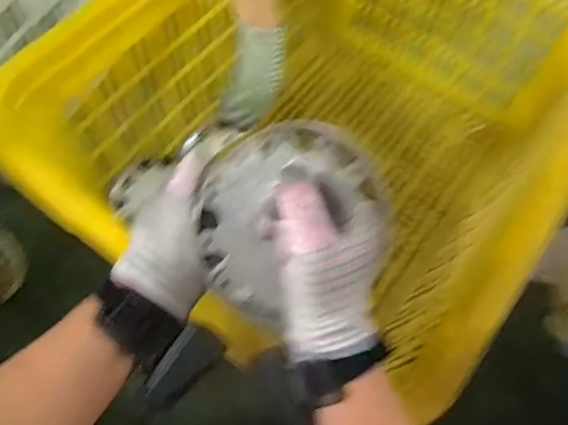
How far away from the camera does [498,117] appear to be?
1.057 meters

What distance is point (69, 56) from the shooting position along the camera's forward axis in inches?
24.28

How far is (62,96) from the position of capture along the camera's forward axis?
2.080ft

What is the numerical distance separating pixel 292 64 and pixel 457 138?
38.3 centimetres

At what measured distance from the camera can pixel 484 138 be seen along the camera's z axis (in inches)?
42.40

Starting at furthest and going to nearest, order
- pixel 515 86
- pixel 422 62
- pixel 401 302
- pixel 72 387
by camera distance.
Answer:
pixel 422 62
pixel 515 86
pixel 401 302
pixel 72 387

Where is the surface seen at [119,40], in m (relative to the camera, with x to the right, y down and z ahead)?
(-0.217, -0.227, 0.664)

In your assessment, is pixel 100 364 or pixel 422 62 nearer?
pixel 100 364

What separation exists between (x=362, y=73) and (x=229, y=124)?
1.611ft

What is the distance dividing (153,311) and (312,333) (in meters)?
0.113

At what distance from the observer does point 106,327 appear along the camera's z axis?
13.44 inches

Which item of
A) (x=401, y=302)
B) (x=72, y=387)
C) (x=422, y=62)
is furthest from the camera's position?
(x=422, y=62)

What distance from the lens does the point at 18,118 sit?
0.600 meters

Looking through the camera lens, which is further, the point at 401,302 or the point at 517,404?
the point at 401,302

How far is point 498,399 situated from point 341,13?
828 mm

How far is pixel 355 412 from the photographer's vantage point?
0.324 metres

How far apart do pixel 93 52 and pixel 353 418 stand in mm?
545

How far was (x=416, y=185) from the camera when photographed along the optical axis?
102.4cm

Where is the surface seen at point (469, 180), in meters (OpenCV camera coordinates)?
(0.366, -0.064, 1.021)

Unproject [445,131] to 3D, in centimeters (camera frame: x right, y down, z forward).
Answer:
(33.3, -16.7, 106.3)

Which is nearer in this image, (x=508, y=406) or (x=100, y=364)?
(x=100, y=364)

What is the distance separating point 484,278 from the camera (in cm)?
51.6

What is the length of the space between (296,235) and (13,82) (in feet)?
1.446
